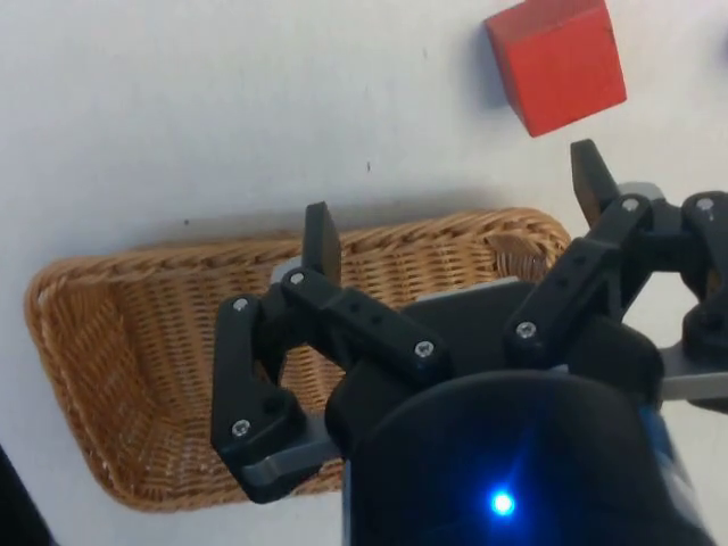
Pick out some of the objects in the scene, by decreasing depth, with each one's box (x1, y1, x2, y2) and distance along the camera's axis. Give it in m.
brown wicker basket: [25, 209, 569, 511], 0.442 m
red cube: [486, 0, 627, 136], 0.321 m

